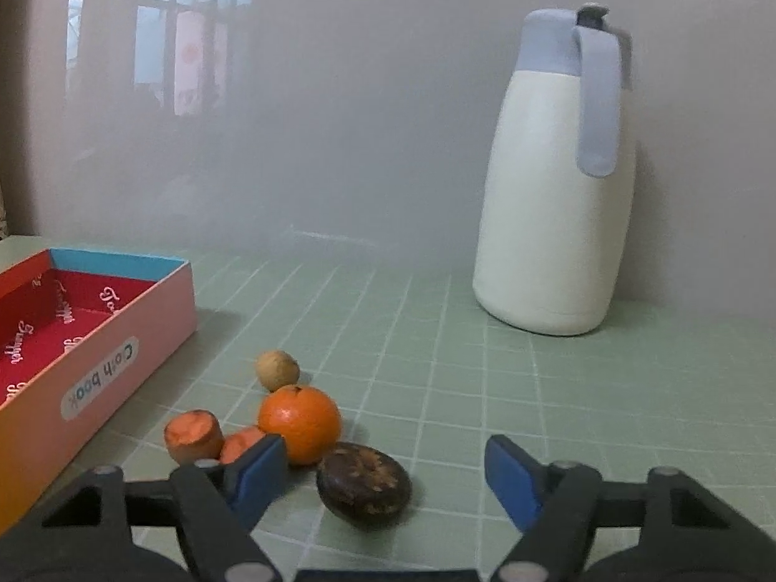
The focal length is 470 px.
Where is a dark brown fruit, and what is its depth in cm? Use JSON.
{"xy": [362, 485], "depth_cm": 19.5}
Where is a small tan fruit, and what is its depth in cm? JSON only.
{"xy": [276, 369], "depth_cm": 28.0}
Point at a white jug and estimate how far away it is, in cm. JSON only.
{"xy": [560, 180], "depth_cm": 32.2}
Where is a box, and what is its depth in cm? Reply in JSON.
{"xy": [61, 335], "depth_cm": 32.2}
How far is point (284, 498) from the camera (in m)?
0.216
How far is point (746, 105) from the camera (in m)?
0.350
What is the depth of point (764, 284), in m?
0.427
